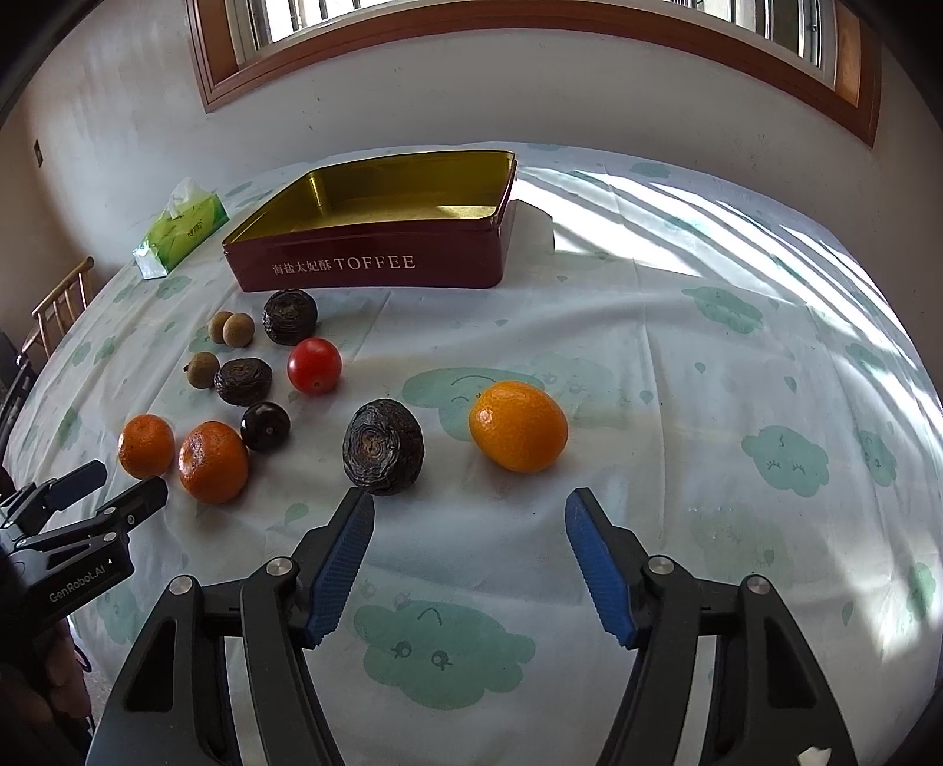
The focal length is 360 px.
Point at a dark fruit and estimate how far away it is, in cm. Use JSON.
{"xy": [382, 447], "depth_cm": 14.1}
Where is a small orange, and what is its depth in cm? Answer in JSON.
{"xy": [518, 426], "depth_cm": 13.7}
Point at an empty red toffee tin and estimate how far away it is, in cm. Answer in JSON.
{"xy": [378, 258], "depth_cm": 22.7}
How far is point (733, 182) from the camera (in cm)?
46.2
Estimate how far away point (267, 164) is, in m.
0.668
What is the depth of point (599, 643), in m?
0.109
